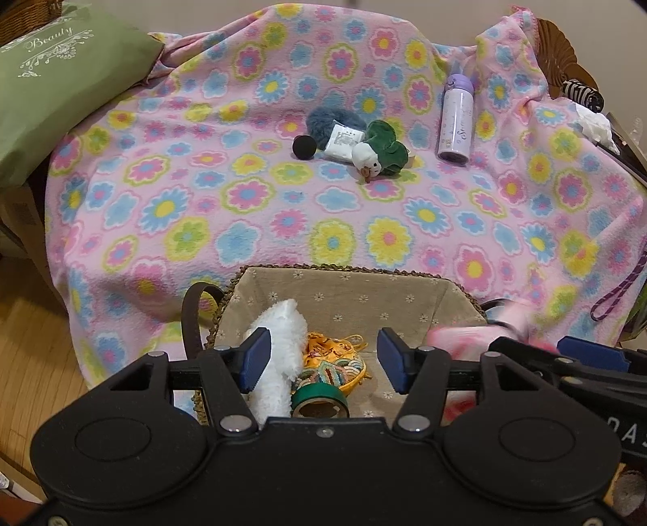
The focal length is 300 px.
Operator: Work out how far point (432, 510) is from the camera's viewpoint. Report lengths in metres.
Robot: Its depth is about 0.036 metres.
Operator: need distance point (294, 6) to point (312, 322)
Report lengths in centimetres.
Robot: Close to 56.1 centimetres.
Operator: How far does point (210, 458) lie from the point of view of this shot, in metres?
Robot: I'd estimate 0.048 metres.
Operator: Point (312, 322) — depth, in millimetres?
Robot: About 309 millimetres from the camera.
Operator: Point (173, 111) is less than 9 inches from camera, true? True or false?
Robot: false
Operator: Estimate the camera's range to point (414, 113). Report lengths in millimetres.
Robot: Depth: 518 millimetres.
